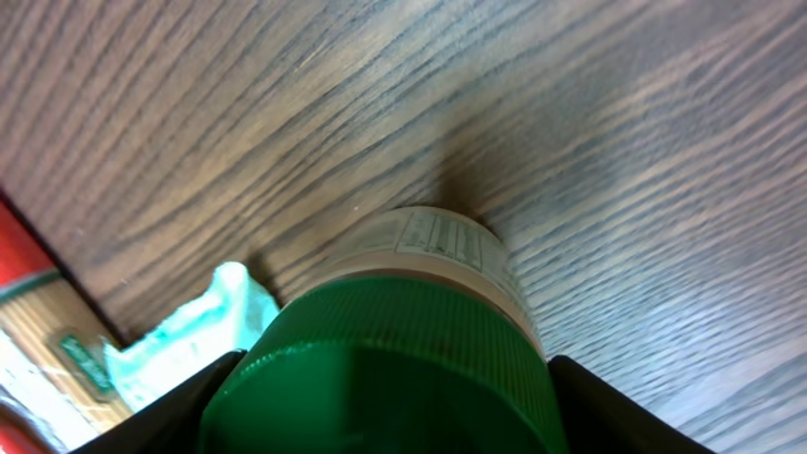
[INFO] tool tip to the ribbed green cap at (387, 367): 0.04 metres
